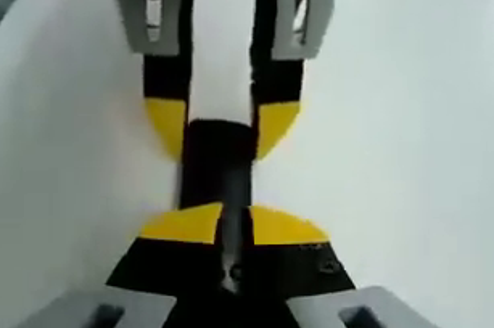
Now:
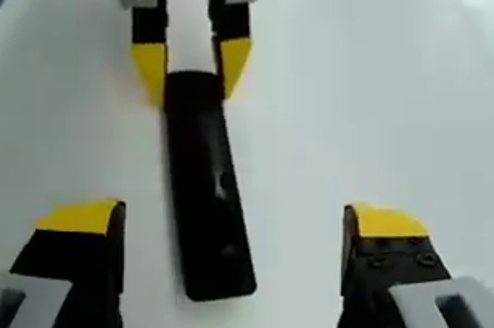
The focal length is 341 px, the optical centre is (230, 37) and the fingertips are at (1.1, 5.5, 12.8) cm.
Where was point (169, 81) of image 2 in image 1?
[190, 133]
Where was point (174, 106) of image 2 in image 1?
[192, 161]
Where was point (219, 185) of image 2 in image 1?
[229, 277]
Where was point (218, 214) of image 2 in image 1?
[222, 300]
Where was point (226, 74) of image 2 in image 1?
[261, 134]
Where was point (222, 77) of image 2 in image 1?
[257, 134]
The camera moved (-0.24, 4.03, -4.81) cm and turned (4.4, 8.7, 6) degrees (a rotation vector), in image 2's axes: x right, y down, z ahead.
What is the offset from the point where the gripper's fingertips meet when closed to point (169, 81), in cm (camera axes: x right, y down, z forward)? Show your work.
Match in image 1: (190, 133)
Lens distortion: small
Without the rotation = (190, 133) rotated by (-4.4, -8.7, -6) degrees = (147, 172)
Disparity in y = 172 − 81 = 91 px
Pixels from centre = 172 − 37 = 135 px
Depth = (focal length × move down − pixels from centre × move ahead) ÷ disparity = (341 × 4.03 − 135 × (-4.81)) ÷ 91 = (1374.23 − (-649.35)) ÷ 91 = 2023.58 ÷ 91 = 22.2 cm
Right of the camera = (x − centre x) × depth ÷ focal length = (169 − 230) × 22.2 ÷ 341 = -4.0 cm
Down from the camera = (y − centre y) × depth ÷ focal length = (81 − 37) × 22.2 ÷ 341 = 2.9 cm
Offset = (right, down, depth) − fingertips = (-4.0, 2.9, 22.2) − (1.1, 5.5, 12.8) = (-5.1, -2.6, 9.4) cm
If I closed now, would that point be between the fingertips? no
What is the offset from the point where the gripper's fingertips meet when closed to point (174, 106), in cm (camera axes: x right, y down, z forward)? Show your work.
Match in image 1: (192, 161)
Lens distortion: small
Without the rotation = (192, 161) rotated by (-4.4, -8.7, -6) degrees = (152, 202)
Disparity in y = 202 − 106 = 96 px
Pixels from centre = 202 − 37 = 165 px
Depth = (focal length × move down − pixels from centre × move ahead) ÷ disparity = (341 × 4.03 − 165 × (-4.81)) ÷ 96 = (1374.23 − (-793.65)) ÷ 96 = 2167.88 ÷ 96 = 22.6 cm
Right of the camera ≈ -3.8 cm
Down from the camera ≈ 4.7 cm
Offset = (right, down, depth) − fingertips = (-3.8, 4.7, 22.6) − (1.1, 5.5, 12.8) = (-4.9, -0.8, 9.8) cm
If I closed now, would that point be between the fingertips? no
